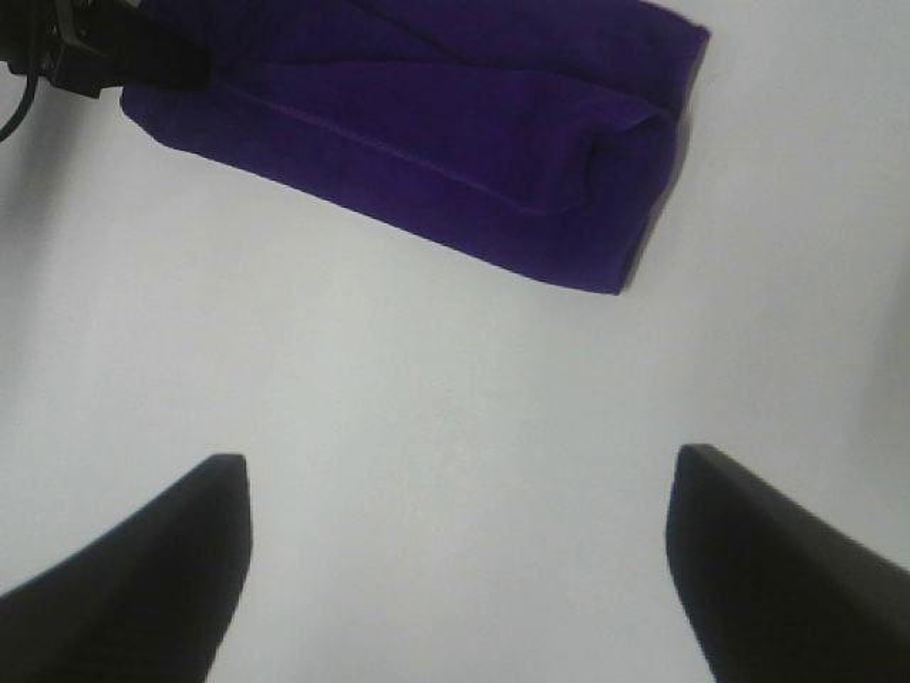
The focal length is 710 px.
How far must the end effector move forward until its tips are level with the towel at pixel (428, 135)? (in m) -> 0.276 metres
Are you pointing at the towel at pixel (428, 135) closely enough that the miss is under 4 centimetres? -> Yes
